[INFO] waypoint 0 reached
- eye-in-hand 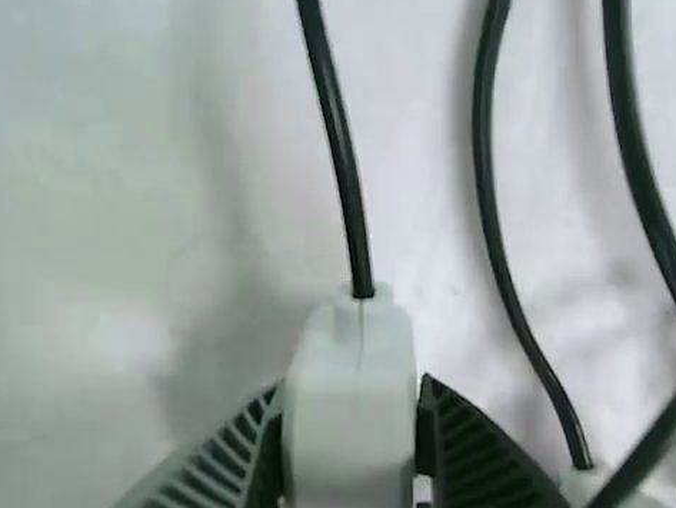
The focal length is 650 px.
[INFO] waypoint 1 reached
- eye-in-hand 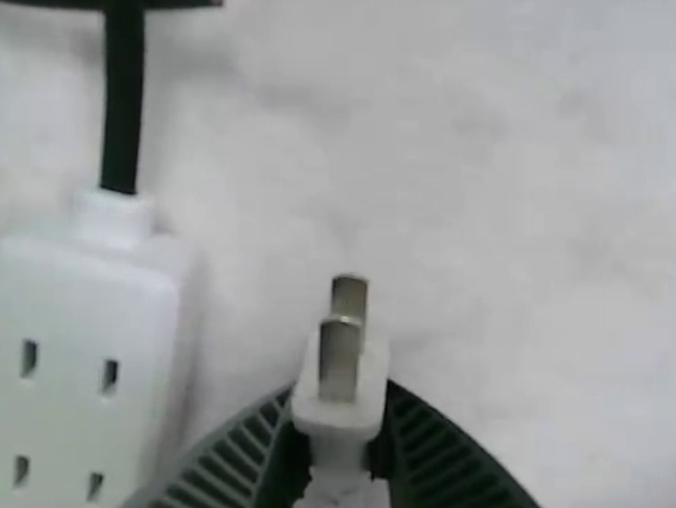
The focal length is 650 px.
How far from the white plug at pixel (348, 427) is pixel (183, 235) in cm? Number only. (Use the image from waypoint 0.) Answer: 5.1
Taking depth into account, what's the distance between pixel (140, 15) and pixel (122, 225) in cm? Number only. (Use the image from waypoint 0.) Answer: 3.9
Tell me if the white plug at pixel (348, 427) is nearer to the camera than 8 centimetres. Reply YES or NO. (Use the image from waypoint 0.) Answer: NO
